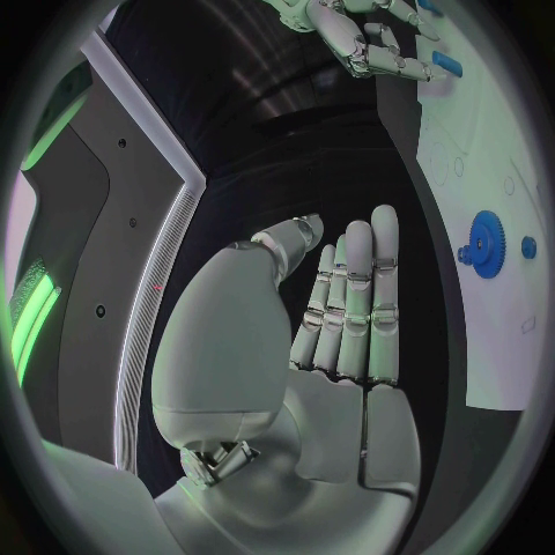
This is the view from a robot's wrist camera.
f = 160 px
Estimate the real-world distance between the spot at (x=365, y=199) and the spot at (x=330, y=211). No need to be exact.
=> Approximately 21 cm.
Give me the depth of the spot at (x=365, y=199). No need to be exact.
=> Approximately 74 cm.
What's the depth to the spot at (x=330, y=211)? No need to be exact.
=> Approximately 82 cm.
